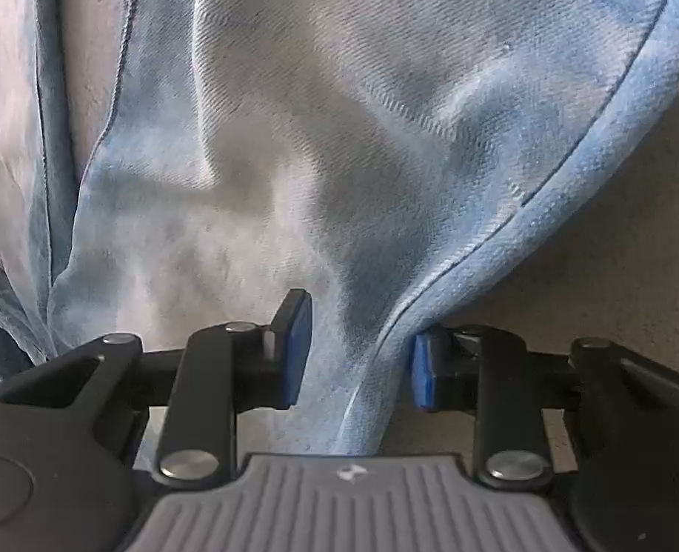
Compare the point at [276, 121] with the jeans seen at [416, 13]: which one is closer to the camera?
the jeans seen at [416, 13]

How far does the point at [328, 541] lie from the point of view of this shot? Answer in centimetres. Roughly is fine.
5 centimeters

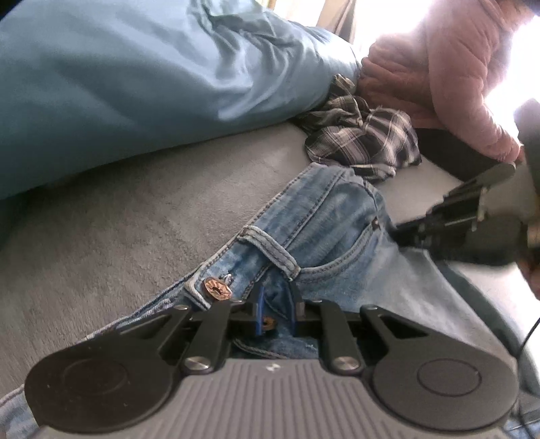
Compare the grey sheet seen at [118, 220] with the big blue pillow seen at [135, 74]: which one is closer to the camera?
the big blue pillow

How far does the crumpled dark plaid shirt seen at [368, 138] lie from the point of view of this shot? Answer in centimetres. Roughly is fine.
26 centimeters

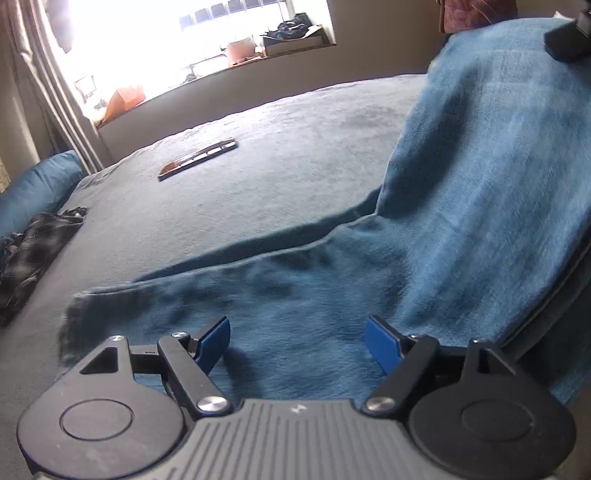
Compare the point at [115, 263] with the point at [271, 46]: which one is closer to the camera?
the point at [115, 263]

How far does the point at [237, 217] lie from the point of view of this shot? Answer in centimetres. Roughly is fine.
31 centimeters

